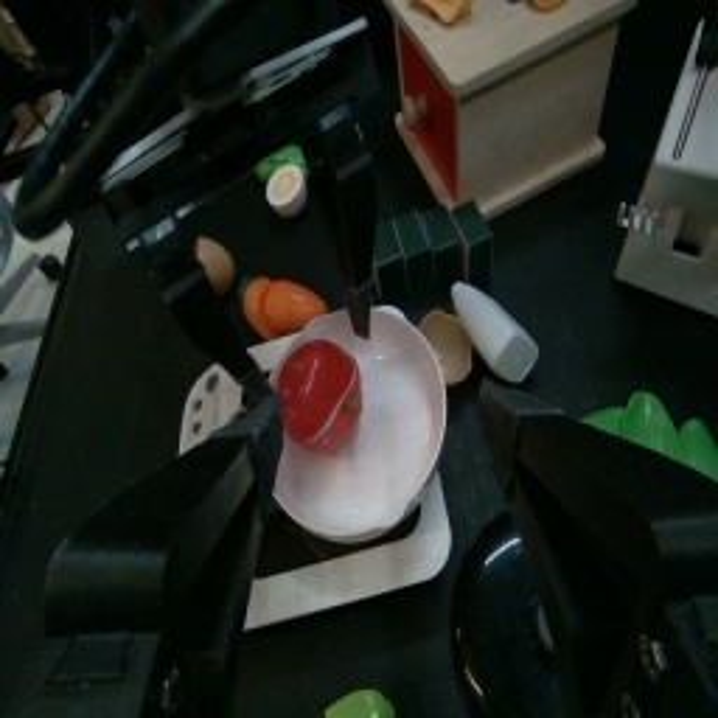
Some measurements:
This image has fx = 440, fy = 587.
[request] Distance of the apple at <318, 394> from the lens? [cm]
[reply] 22.8 cm
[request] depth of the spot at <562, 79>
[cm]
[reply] 31.0 cm
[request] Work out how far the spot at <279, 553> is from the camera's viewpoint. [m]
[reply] 0.253 m
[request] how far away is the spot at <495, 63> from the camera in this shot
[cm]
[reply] 28.1 cm
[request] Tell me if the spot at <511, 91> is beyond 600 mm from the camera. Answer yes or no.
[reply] No
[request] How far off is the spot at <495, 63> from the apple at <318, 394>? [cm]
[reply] 19.7 cm
